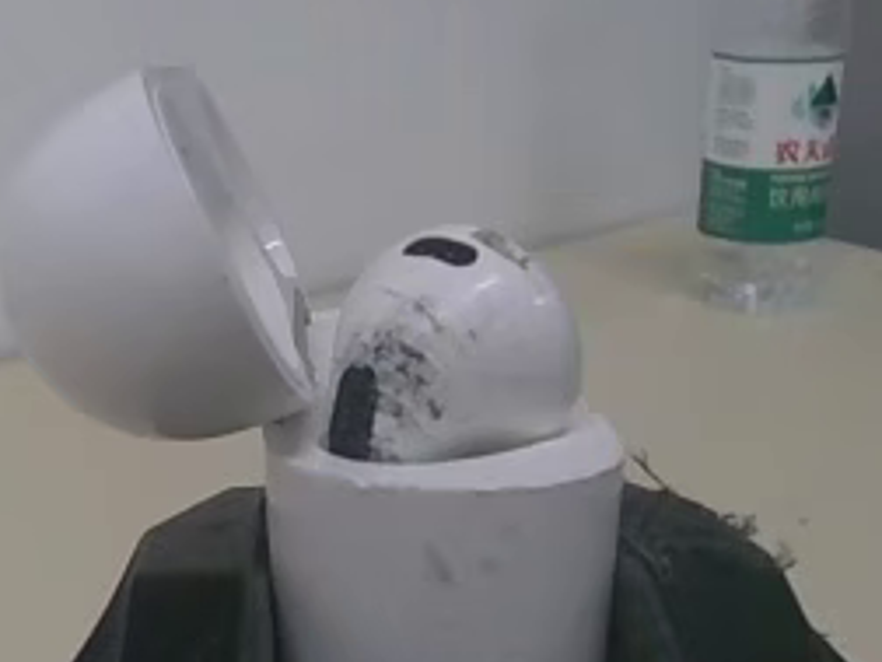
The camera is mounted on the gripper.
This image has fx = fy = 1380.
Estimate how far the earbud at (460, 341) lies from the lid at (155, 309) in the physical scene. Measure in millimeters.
17 mm
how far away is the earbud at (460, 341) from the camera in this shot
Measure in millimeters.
76 mm
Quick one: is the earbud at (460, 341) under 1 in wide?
yes
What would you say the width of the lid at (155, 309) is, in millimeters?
16 mm
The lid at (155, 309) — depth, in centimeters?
7.2 cm
